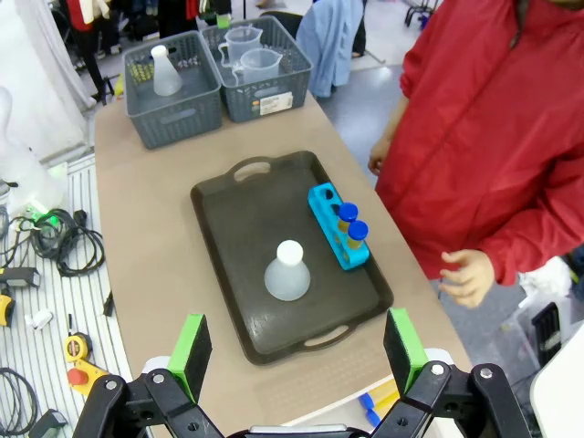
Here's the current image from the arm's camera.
> Is the spot at (x=373, y=35) or is the rack near (x=325, y=205) the farther one from the camera?
A. the spot at (x=373, y=35) B. the rack near (x=325, y=205)
A.
> Is the tray near (x=228, y=228) or is the spot at (x=381, y=78) the farther one from the camera?
A. the spot at (x=381, y=78) B. the tray near (x=228, y=228)
A.
> Is the spot at (x=481, y=66) or is the spot at (x=22, y=247) the farther one from the camera?
A. the spot at (x=22, y=247) B. the spot at (x=481, y=66)
A.
> Is the spot at (x=116, y=57) or is the spot at (x=205, y=182) the farther one from the camera?
A. the spot at (x=205, y=182) B. the spot at (x=116, y=57)
B.
> Give the depth of the spot at (x=416, y=179) relative to the camera.
A. 29.2 centimetres B. 288.6 centimetres C. 62.7 centimetres D. 134.5 centimetres
C.
> Roughly how far is the spot at (x=481, y=66) from the tray near (x=228, y=228) in the actual scene?
A. 239.4 centimetres B. 26.4 centimetres C. 55.1 centimetres D. 114.8 centimetres
C.
